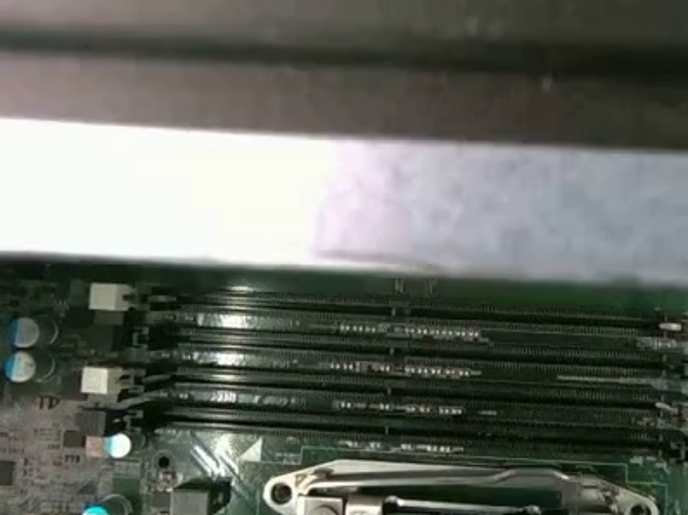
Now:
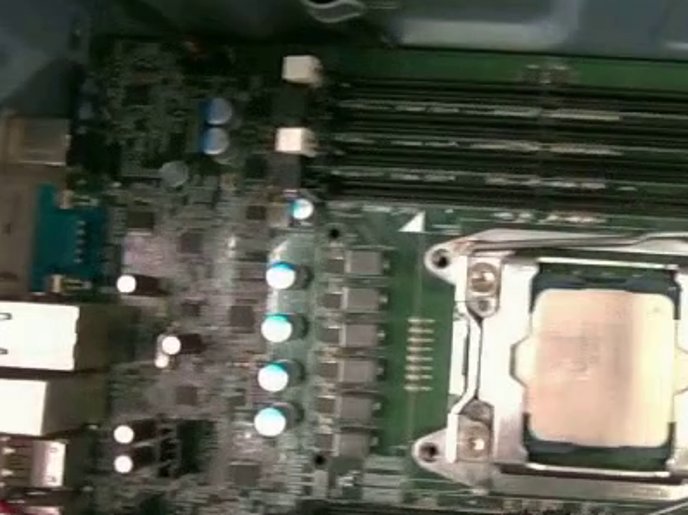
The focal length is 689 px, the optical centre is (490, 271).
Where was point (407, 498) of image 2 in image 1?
out of view
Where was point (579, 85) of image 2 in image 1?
[435, 299]
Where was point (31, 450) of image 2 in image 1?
out of view
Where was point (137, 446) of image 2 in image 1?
out of view
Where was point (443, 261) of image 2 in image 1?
[283, 496]
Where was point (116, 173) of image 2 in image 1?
out of view
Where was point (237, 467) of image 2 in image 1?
out of view
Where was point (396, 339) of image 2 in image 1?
out of view
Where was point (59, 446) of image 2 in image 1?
out of view
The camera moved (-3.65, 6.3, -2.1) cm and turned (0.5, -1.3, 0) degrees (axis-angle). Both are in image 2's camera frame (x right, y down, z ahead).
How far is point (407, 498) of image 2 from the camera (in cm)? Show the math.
In image 1: out of view, so can't triangulate
Depth ≈ 19.8 cm
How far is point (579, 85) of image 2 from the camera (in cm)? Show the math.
In image 1: (435, 299)
Lens distortion: small
With the camera's turn undone = (435, 299) rotated by (-0.5, 1.3, 0) degrees = (451, 305)
Shift in y = 305 − 85 = 220 px
Pixels from centre = 305 − 271 = 34 px
Depth = (focal length × move down − pixels from centre × move ahead) ÷ shift = (689 × 6.3 − 34 × (-2.1)) ÷ 220 = (4340.7 − (-71.4)) ÷ 220 = 4412.1 ÷ 220 = 20.1 cm
